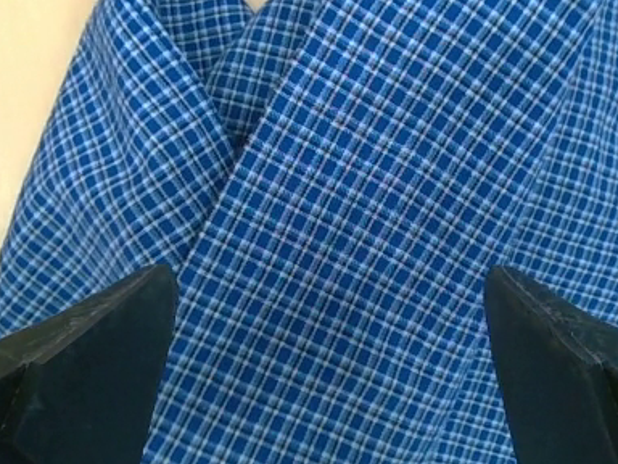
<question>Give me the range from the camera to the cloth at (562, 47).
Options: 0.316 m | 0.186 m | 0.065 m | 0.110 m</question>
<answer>0.186 m</answer>
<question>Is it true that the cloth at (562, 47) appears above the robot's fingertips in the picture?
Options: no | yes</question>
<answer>yes</answer>
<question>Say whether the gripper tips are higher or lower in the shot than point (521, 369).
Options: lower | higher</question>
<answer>higher</answer>
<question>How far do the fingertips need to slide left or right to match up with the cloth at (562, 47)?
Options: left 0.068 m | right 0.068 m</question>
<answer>right 0.068 m</answer>
